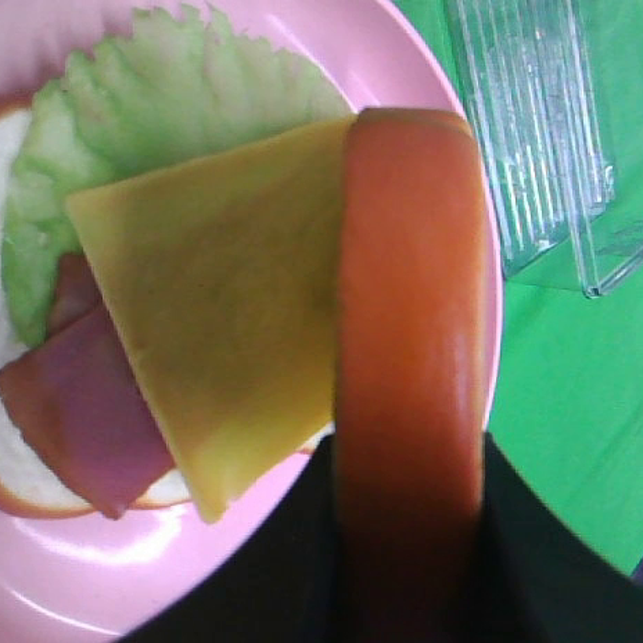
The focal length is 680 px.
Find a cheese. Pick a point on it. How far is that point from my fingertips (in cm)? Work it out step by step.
Where the fingertips would meet: at (400, 481), depth ≈ 12.1 cm
Cheese: at (211, 250), depth ≈ 13.5 cm
Forward = object depth − fingertip depth = 13.5 − 12.1 = 1.4 cm
Right of the fingertips ≈ -3.7 cm
Down from the fingertips ≈ -4.2 cm
Distance = √(forward² + right² + down²) = √(1.4² + (-3.7)² + (-4.2)²) = 5.8 cm
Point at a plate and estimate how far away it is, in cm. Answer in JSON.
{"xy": [53, 589], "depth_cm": 16.1}
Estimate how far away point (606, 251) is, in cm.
34.1
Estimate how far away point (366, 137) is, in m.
0.086
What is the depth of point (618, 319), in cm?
42.7
